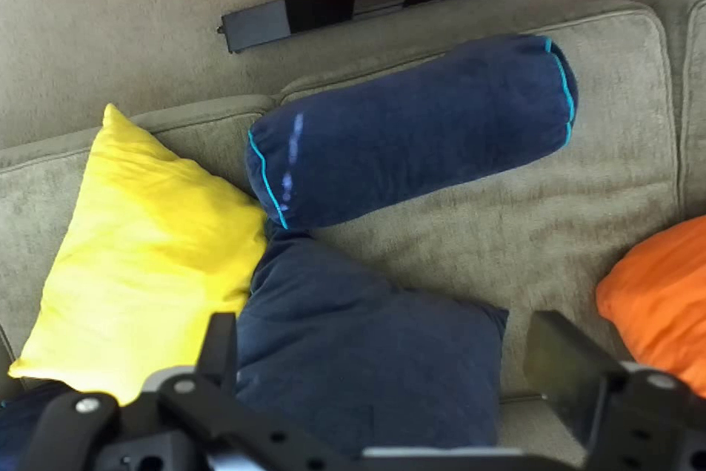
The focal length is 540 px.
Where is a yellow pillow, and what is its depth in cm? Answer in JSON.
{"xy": [153, 267], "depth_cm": 73.5}
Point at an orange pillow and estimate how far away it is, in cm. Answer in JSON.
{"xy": [694, 296], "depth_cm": 71.2}
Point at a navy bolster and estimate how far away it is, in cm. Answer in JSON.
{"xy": [413, 129], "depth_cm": 67.0}
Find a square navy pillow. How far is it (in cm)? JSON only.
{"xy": [375, 348], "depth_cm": 67.8}
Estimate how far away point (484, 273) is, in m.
0.852
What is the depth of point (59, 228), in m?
0.876
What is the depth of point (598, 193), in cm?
80.8
